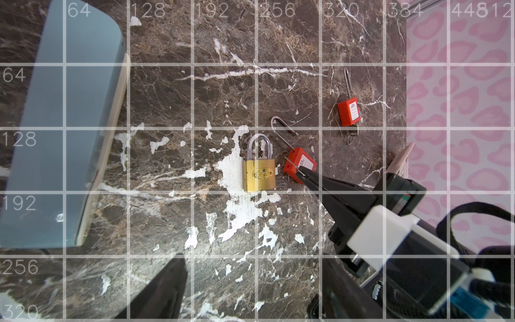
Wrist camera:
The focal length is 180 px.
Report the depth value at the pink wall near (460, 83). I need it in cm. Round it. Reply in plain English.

56 cm.

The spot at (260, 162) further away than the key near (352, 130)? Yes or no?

No

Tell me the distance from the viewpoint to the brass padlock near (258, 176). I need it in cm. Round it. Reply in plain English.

It's roughly 24 cm from the lens.

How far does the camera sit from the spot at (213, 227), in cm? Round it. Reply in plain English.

It's roughly 22 cm from the lens.

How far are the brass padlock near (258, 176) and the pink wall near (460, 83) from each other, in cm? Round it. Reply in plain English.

About 72 cm, straight-line.

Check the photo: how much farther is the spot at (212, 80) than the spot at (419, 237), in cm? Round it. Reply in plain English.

11 cm more distance.

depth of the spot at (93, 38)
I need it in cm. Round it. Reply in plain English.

Its depth is about 10 cm.

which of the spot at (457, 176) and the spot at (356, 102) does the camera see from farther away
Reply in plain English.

My answer is the spot at (457, 176).

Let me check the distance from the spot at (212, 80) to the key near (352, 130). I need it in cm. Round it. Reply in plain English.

Just about 30 cm.

